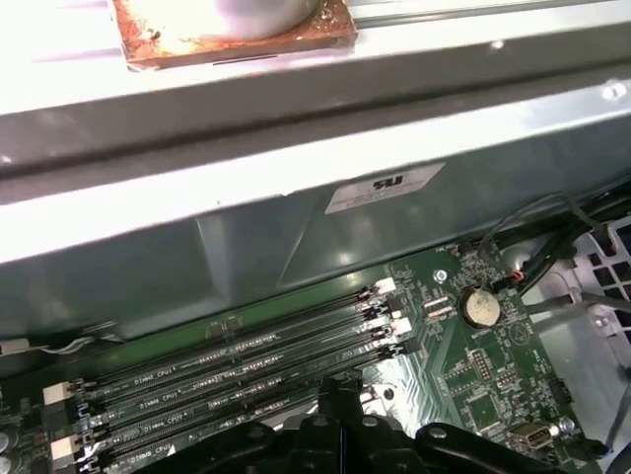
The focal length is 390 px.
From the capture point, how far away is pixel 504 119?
0.207 ft

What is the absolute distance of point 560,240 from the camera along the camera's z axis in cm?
24.8

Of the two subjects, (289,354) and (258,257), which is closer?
(258,257)

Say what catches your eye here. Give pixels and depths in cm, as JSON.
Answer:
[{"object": "copper-coloured plate", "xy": [229, 50], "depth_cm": 25.4}]

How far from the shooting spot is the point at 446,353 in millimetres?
206

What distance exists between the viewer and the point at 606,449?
0.617 feet

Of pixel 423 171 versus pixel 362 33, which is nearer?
pixel 423 171

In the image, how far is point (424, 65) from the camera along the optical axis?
0.199 ft

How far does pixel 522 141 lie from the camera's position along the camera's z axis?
0.06 meters

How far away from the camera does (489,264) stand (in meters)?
0.23

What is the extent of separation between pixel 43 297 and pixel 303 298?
118 millimetres

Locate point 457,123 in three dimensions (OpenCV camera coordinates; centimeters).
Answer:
(2.3, -1.9, 6.1)

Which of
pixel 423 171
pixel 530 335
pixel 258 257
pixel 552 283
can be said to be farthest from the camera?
pixel 552 283

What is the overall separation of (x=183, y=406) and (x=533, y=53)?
0.587 feet

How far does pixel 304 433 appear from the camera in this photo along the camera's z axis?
0.305 feet

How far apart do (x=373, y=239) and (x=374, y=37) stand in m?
0.20

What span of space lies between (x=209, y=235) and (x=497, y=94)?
0.07 metres

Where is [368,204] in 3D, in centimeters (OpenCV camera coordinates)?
(1.5, -1.1, 11.1)
